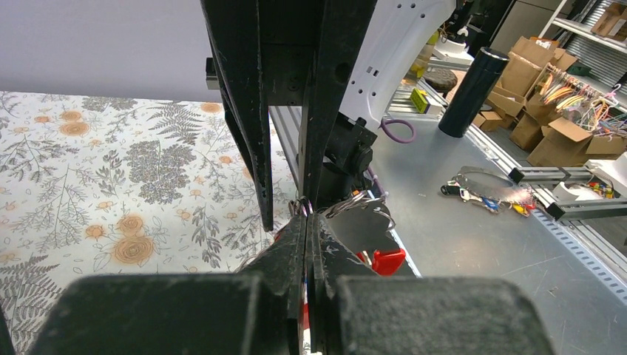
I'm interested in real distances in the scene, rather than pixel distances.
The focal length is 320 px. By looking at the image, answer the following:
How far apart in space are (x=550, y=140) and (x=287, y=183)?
2732 millimetres

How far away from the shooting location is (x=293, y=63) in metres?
0.161

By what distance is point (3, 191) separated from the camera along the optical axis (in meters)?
0.402

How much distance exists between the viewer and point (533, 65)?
3.047m

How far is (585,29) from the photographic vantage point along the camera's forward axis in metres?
3.072

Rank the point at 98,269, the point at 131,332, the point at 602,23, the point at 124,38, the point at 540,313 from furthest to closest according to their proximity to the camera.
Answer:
the point at 602,23 → the point at 124,38 → the point at 540,313 → the point at 98,269 → the point at 131,332

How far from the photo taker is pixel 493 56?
0.688 metres

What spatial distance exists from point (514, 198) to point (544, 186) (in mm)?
141

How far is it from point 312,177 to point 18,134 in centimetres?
56.2

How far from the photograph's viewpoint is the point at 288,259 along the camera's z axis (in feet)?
0.291

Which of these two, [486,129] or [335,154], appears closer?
[335,154]

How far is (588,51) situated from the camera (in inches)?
125.15

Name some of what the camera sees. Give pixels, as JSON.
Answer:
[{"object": "red tag", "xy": [384, 260]}]

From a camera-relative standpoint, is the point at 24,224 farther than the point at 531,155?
No

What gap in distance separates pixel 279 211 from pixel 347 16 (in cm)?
38.6

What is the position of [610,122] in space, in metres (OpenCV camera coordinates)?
(2.298, -0.455, 2.448)

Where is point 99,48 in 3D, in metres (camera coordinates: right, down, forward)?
(-0.393, -0.241, 0.573)

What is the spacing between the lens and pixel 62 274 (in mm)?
342
